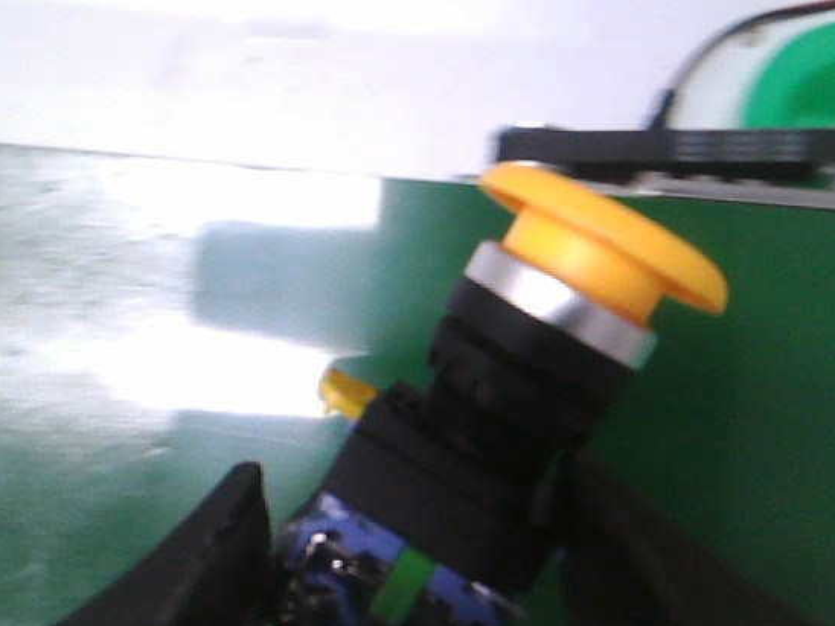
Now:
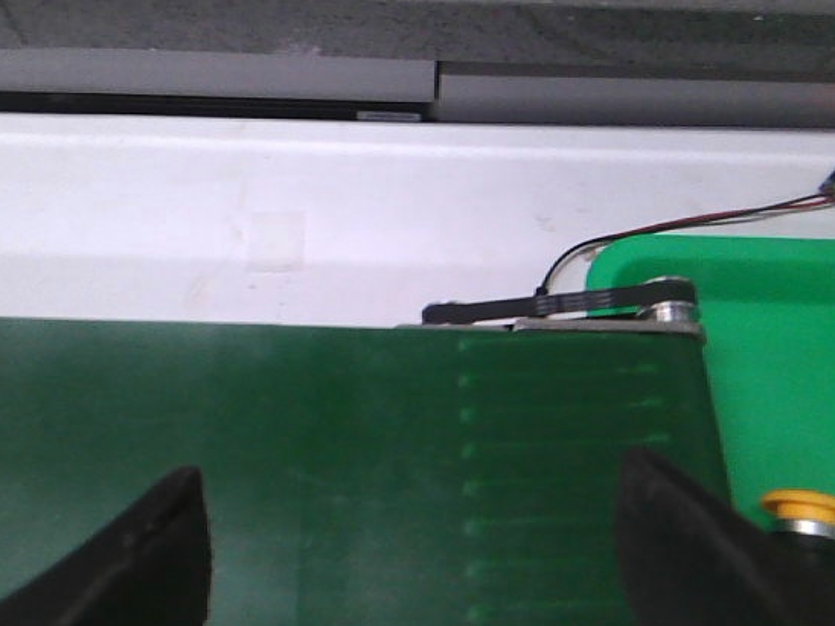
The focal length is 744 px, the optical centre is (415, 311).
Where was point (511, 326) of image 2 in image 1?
[638, 182]
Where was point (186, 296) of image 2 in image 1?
[161, 69]
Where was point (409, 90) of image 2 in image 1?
out of view
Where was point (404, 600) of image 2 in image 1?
hidden
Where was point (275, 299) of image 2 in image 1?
[286, 82]
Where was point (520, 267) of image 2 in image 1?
[643, 50]
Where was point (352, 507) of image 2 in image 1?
hidden
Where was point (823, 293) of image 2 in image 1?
out of view
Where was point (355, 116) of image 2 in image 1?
out of view
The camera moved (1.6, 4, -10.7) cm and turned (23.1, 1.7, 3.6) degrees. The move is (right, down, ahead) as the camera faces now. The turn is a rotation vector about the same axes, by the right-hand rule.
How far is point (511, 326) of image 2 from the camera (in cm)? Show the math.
In image 1: (638, 182)
Lens distortion: small
Without the rotation = (638, 182) rotated by (-23.1, -1.7, -3.6) degrees = (617, 473)
Shift in y = 473 - 326 = 147 px
Pixels from centre = 473 - 311 = 162 px
Depth = (focal length * move down - pixels from centre * move ahead) / shift = (744 * 4 - 162 * (-10.7)) / 147 = (2976 - (-1733.4)) / 147 = 4709.4 / 147 = 32.0 cm
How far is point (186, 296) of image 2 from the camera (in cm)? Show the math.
In image 1: (161, 69)
Lens distortion: small
Without the rotation = (161, 69) rotated by (-23.1, -1.7, -3.6) degrees = (142, 393)
Shift in y = 393 - 296 = 97 px
Pixels from centre = 393 - 311 = 82 px
Depth = (focal length * move down - pixels from centre * move ahead) / shift = (744 * 4 - 82 * (-10.7)) / 97 = (2976 - (-877.4)) / 97 = 3853.4 / 97 = 39.7 cm
